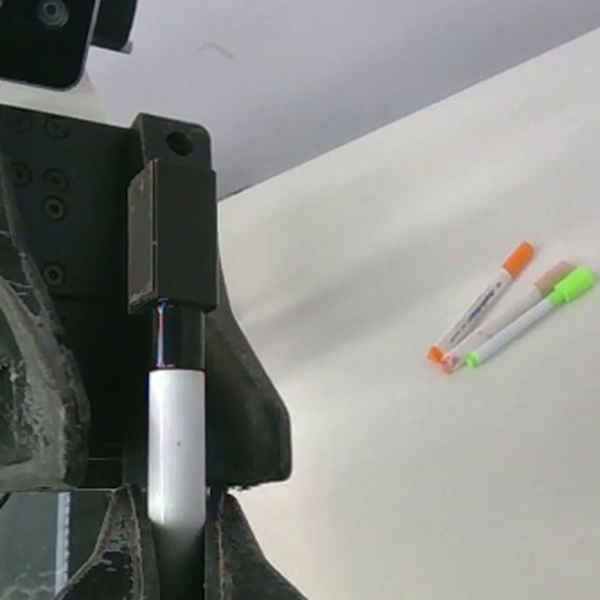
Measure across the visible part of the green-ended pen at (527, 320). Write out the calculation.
Actual size ≈ 11.0 cm
Edges: (467, 365), (592, 272)
Size in the image = √((592 − 467)² + (365 − 272)²) = 156 px
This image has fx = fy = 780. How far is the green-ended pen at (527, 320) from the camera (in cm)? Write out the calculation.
Depth = focal length × actual size / size in the image = 780 × 11.0 / 156 = 55.0 cm
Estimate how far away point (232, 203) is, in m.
0.813
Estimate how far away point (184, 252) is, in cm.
12.5
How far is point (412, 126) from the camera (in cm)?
75.7
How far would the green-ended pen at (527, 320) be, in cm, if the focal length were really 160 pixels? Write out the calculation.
Depth = focal length × actual size / size in the image = 160 × 11.0 / 156 = 11.3 cm
